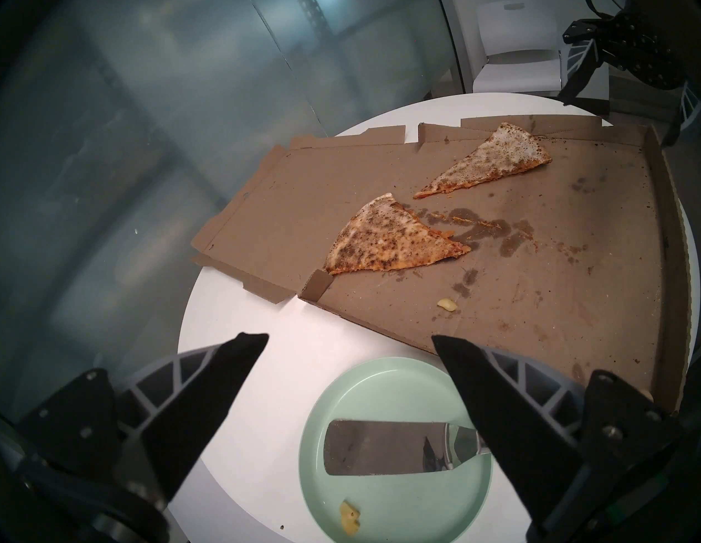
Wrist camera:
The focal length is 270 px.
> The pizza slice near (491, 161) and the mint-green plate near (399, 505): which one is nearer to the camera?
The mint-green plate sits closer.
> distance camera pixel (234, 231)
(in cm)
66.3 centimetres, roughly.
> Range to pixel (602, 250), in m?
Roughly 0.263 metres.
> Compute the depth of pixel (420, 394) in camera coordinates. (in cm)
That's 26.3 centimetres.
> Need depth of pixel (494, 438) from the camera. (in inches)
Roughly 2.7 inches from the viewpoint.
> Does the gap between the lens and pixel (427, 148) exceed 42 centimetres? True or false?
true
